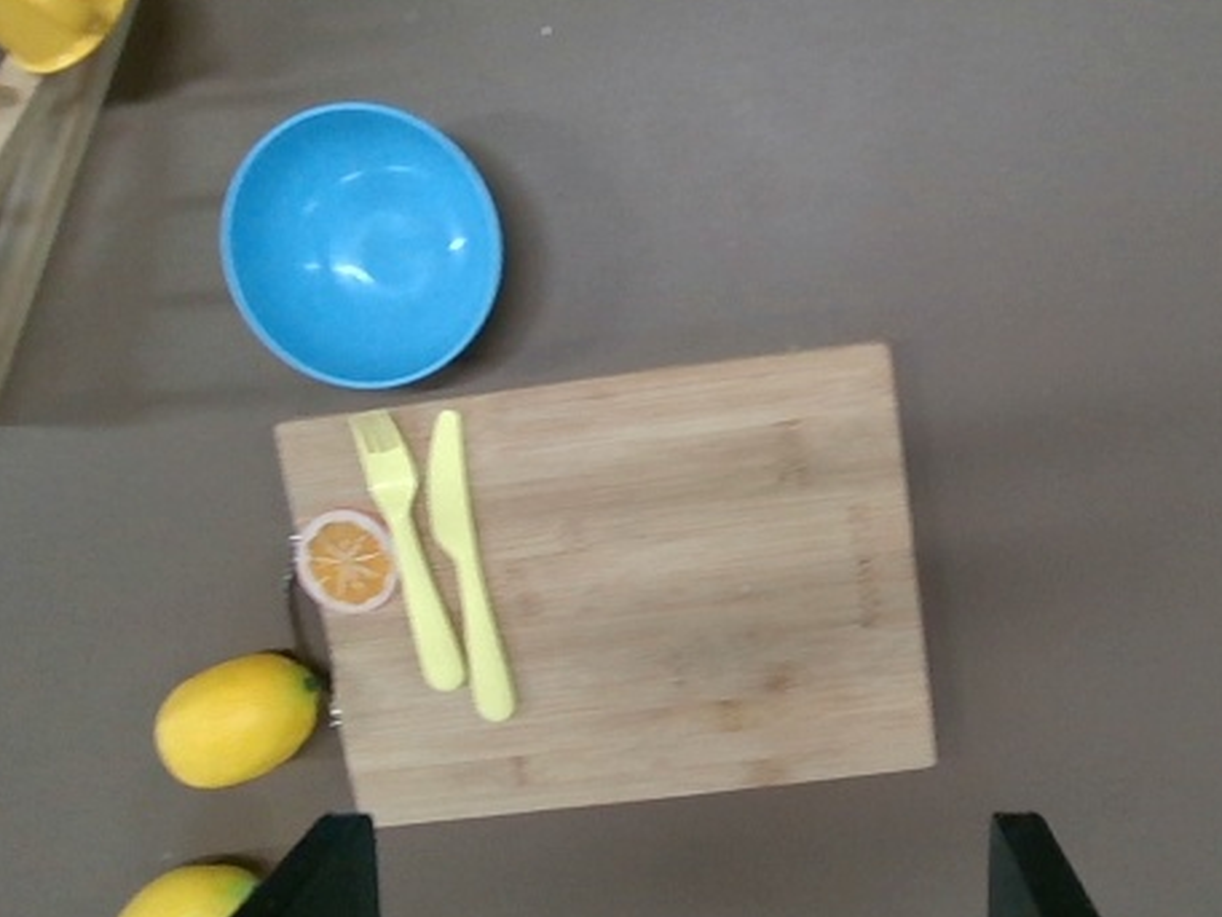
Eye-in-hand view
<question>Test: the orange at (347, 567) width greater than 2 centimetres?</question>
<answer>Yes</answer>
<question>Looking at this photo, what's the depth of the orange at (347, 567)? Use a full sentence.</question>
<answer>The picture puts the orange at (347, 567) at a depth of 56.4 centimetres.</answer>
